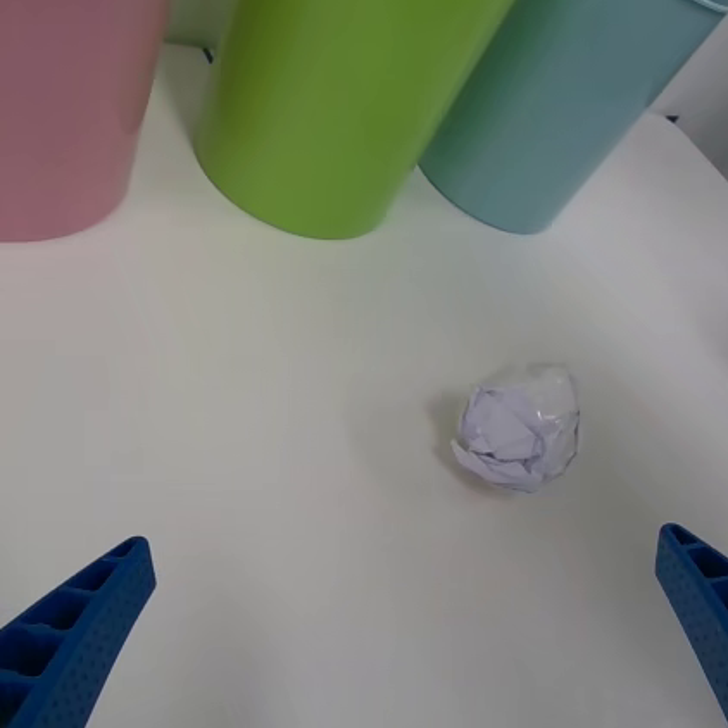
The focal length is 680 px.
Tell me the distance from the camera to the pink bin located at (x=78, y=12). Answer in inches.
approx. 11.2 inches

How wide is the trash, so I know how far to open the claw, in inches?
approx. 2.6 inches

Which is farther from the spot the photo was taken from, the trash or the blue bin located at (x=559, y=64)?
the blue bin

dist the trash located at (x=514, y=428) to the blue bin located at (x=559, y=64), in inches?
approx. 10.8 inches

